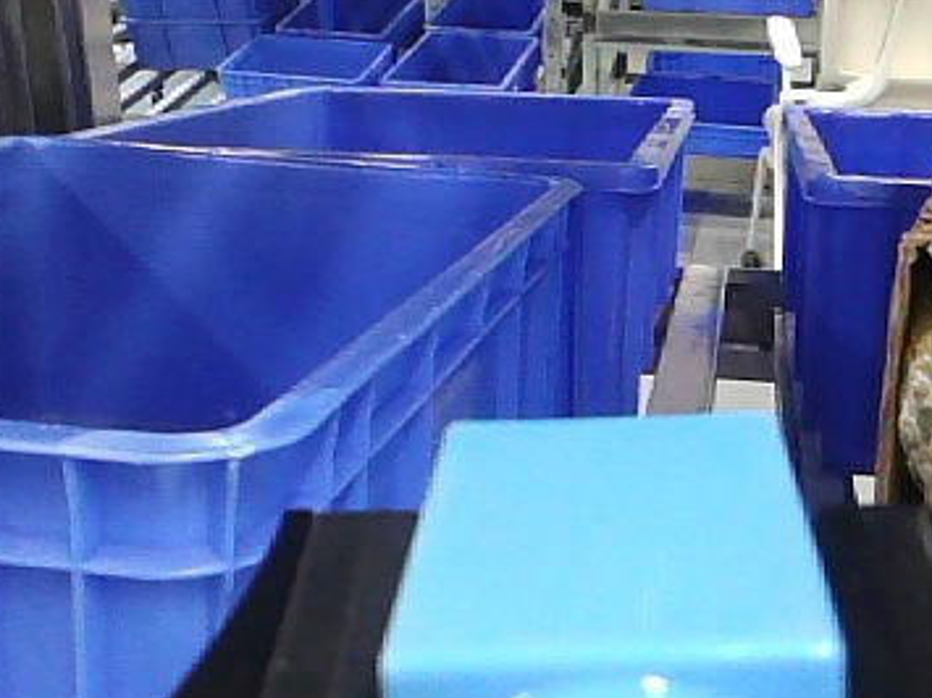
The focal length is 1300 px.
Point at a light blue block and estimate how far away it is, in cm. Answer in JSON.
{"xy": [615, 662], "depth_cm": 8.3}
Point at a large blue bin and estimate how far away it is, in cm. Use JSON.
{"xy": [72, 360], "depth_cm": 71.9}
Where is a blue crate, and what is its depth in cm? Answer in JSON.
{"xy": [631, 240], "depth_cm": 71.8}
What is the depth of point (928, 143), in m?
1.029
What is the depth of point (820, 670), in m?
0.083
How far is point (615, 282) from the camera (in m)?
0.716
